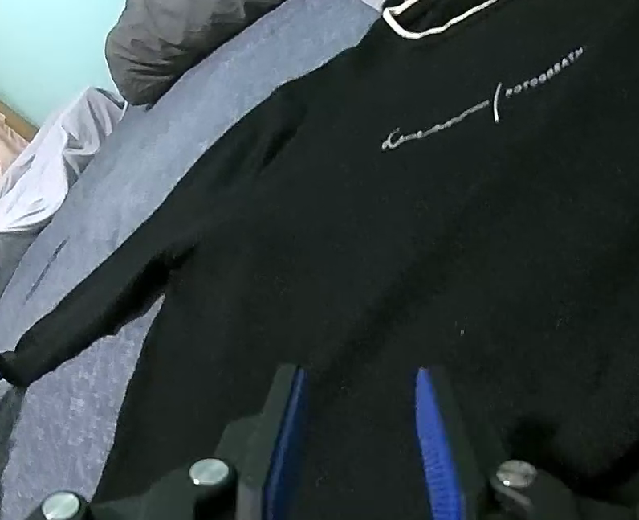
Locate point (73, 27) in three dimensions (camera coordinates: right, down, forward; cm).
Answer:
(-83.9, -76.3, 137.3)

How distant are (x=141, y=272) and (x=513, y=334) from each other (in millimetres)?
292

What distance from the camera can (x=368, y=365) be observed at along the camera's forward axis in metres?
0.181

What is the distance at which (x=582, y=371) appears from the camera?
0.122 meters

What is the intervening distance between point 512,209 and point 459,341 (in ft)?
0.180

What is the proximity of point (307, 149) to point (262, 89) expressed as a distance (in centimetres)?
27.2

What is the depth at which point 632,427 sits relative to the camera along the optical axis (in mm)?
102

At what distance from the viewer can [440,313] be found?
0.172 m

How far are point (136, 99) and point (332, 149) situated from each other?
967 millimetres

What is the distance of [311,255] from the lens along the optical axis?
0.813 ft

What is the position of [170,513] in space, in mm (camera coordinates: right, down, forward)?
(-23, 39, 66)

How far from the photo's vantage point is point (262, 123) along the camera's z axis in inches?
16.27

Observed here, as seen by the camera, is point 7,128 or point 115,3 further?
point 7,128

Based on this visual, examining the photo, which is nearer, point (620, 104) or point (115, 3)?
point (620, 104)

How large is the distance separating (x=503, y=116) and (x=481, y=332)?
0.110m

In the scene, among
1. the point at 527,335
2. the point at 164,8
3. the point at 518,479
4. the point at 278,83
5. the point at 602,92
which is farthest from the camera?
the point at 164,8

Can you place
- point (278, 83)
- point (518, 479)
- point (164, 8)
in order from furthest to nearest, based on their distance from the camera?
point (164, 8)
point (278, 83)
point (518, 479)

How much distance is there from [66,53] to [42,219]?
738mm

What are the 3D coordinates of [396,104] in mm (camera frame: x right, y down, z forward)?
(46, -95, 289)

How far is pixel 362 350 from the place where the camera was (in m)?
0.187

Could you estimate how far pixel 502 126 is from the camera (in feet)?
0.678

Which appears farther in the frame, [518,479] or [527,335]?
[527,335]

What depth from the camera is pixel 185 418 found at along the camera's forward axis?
0.244 m
